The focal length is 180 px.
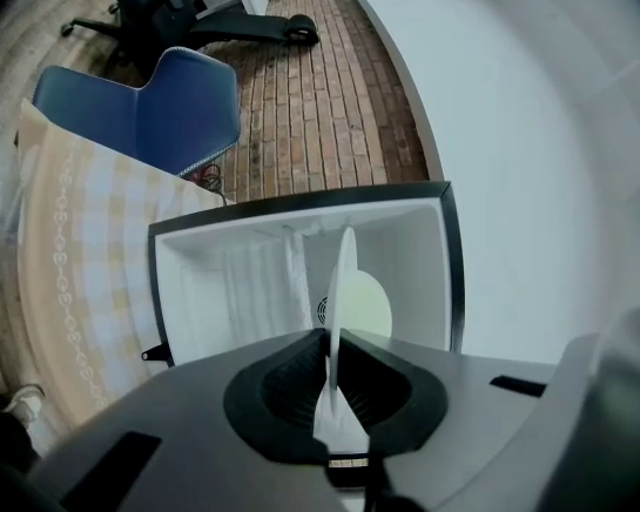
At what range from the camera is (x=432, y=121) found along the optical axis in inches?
16.78

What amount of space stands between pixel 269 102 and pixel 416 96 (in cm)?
60.9

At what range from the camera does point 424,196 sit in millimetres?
181

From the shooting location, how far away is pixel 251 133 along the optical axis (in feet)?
2.07

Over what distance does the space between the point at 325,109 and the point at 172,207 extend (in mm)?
662

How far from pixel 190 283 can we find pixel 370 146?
69.8 centimetres

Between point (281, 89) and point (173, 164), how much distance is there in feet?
1.92

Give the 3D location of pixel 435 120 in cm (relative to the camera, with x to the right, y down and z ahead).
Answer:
(37.8, -44.8, 42.5)

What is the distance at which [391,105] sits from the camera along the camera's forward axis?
0.56 meters

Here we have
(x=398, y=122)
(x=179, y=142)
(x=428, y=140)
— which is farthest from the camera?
(x=398, y=122)

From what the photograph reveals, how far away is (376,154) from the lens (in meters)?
0.58

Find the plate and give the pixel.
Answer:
(347, 284)

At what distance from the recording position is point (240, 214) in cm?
21.2

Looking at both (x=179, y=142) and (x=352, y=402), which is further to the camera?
(x=179, y=142)

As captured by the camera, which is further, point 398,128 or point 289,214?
point 398,128

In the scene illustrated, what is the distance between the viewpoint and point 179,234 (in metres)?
0.23

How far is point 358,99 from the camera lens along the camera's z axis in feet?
1.89

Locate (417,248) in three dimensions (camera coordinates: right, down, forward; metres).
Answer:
(0.135, -0.010, 0.226)
